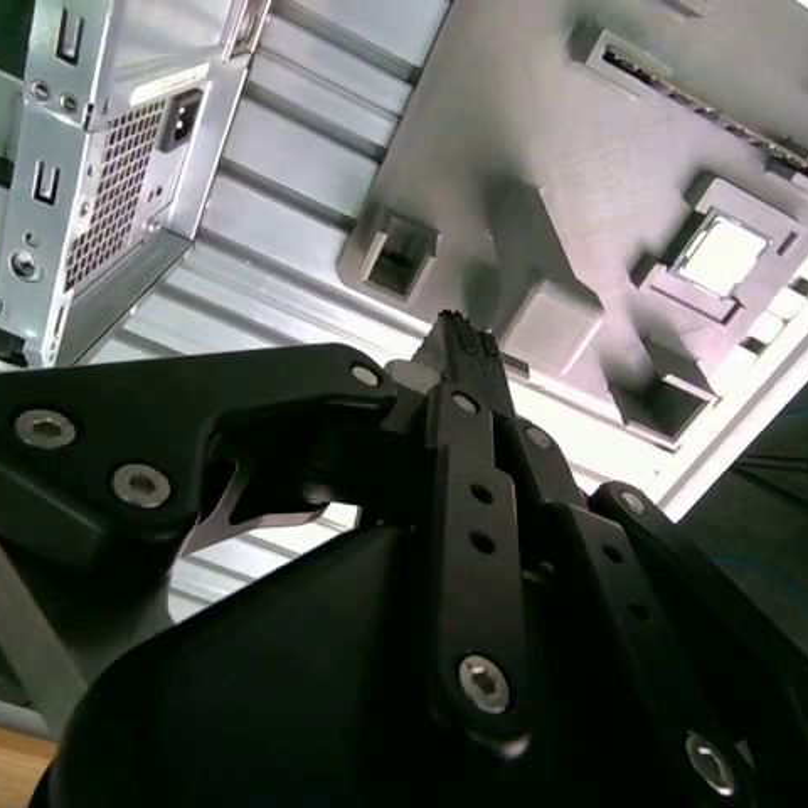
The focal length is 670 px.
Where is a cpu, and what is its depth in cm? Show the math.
Position in the image: (722, 253)
Endpoints: (699, 286), (739, 224)
Span in the image = sqrt((739 - 699)**2 + (286 - 224)**2) = 74 px
Real span ~ 3.5 cm
Distance from the camera = focal length * real span / span in the image = 670 * 3.5 / 74 = 31.7 cm
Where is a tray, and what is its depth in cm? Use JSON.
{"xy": [495, 137], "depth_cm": 31.9}
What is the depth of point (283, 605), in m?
0.071
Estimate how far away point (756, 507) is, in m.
1.502
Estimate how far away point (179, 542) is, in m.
0.073
